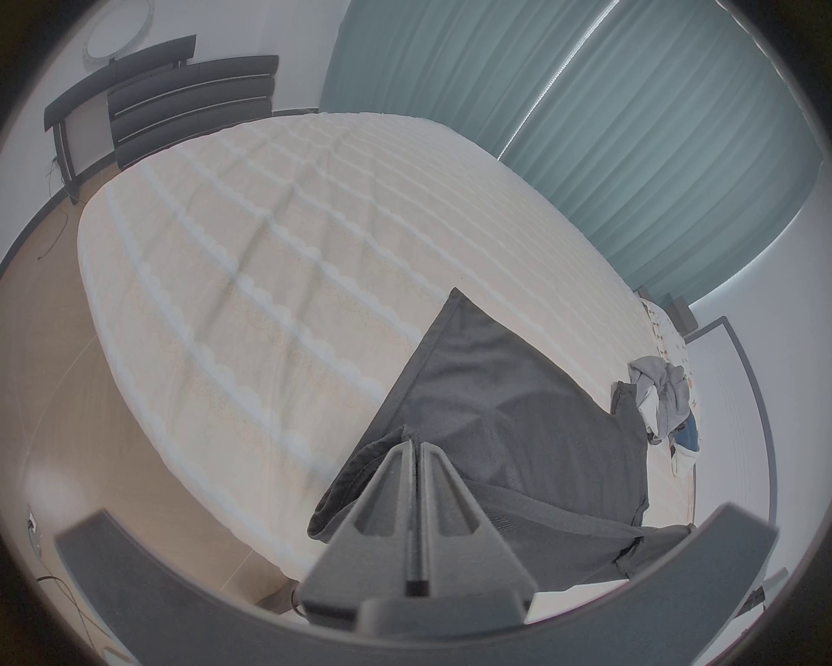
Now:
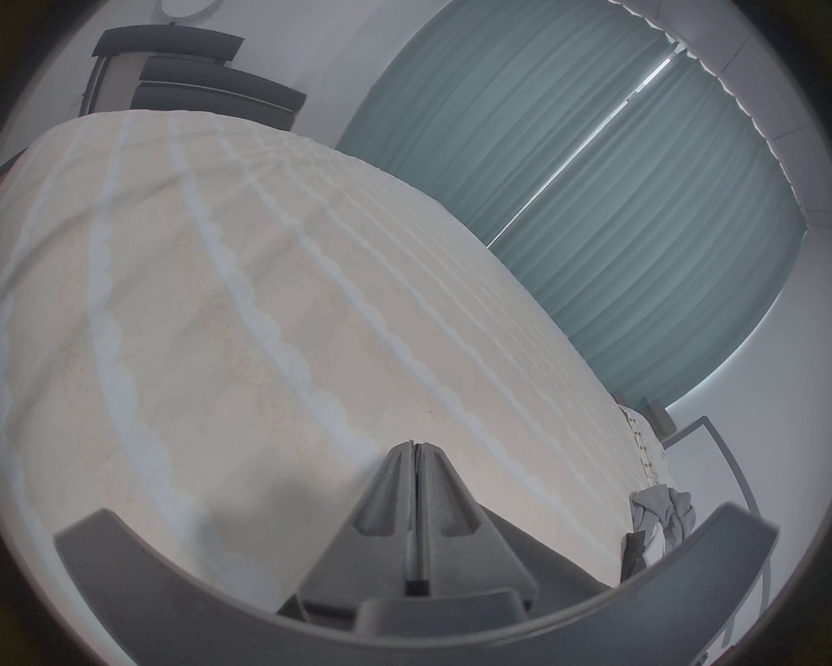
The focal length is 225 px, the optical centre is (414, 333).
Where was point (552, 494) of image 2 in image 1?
[538, 325]
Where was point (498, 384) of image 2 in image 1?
[500, 266]
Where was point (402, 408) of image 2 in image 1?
[449, 275]
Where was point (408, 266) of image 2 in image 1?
[436, 204]
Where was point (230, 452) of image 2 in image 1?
[396, 291]
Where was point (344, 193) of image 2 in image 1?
[376, 159]
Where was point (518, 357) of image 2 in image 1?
[518, 251]
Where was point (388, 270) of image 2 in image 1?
[425, 210]
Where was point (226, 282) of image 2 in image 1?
[362, 236]
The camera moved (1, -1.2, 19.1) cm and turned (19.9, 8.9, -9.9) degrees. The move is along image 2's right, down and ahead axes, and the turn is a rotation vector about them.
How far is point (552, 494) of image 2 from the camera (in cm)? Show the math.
Match in image 1: (538, 325)
Lens distortion: too large to triangulate
Depth by eye: about 16.5 cm
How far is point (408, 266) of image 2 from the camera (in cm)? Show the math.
Match in image 1: (436, 204)
Lens distortion: too large to triangulate
Depth by eye: about 27.1 cm
